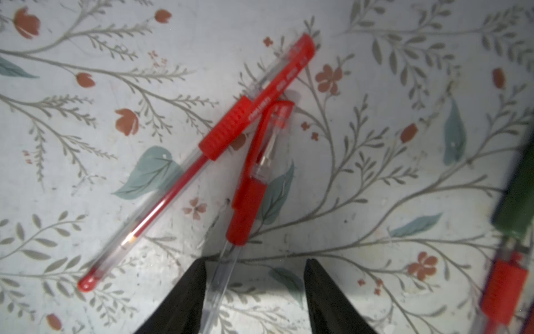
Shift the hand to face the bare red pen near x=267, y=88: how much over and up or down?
0.3 centimeters to the right; 7.8 centimeters up
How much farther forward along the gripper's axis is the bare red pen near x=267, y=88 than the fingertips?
2.7 centimeters
